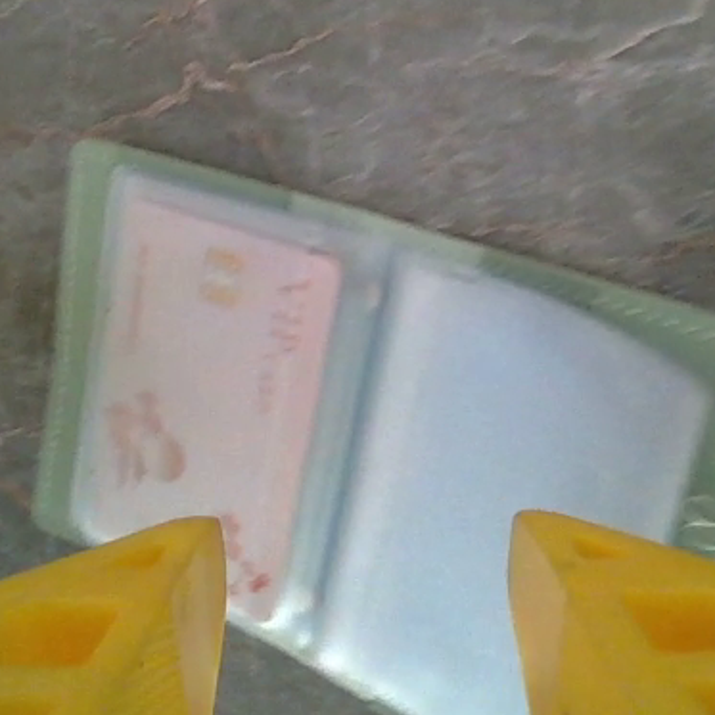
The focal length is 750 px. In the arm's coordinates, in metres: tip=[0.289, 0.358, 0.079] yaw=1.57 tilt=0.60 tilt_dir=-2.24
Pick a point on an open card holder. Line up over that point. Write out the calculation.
Open card holder: pixel (411, 424)
Where the gripper would land: (493, 432)
Error right in the image ≈ -0.016 m
Error up in the image ≈ 0.000 m
Image right, in the arm's axes = (cos(yaw), sin(yaw)) = (cos(1.57), sin(1.57)) = (0.001, 1.000)
Image up, in the arm's axes = (-sin(yaw), cos(yaw)) = (-1.000, 0.001)
Move = error right × image right + error up × image up = -0.016 × (0.001, 1.000) + 0.000 × (-1.000, 0.001) = (0.000, -0.016) m
Target = tip + move = (0.289, 0.358) + (0.000, -0.016) = (0.289, 0.342) m
Length of the move = √(0.000² + (-0.016)²) = 0.016 m
Lined up already (within 0.02 m)? 0.016 < 0.02, so yes
